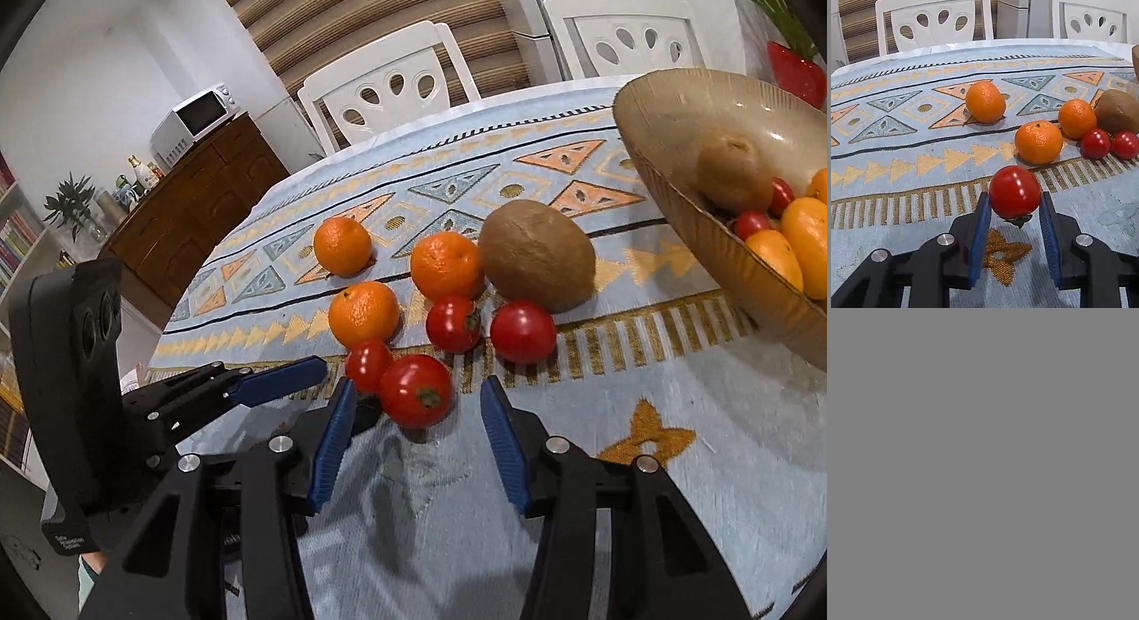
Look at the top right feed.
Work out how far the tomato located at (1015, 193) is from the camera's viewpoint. The tomato located at (1015, 193) sits about 10.6cm away.
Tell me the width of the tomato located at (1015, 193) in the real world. 2.8cm
